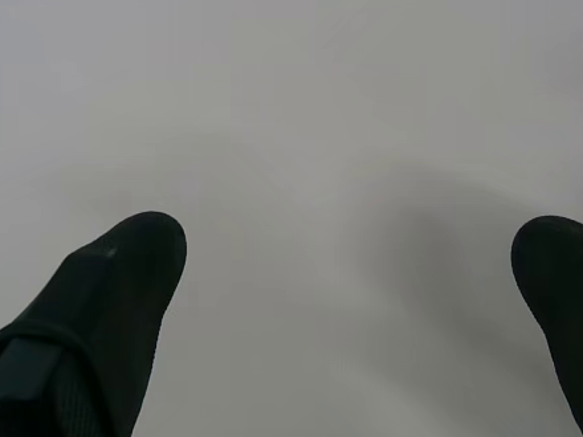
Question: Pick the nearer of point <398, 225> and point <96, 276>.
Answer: point <96, 276>

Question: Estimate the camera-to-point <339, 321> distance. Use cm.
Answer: 14.0

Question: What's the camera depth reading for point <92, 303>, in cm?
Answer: 6.8

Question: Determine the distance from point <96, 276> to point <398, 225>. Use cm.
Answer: 10.5

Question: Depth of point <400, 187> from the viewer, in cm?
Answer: 16.8

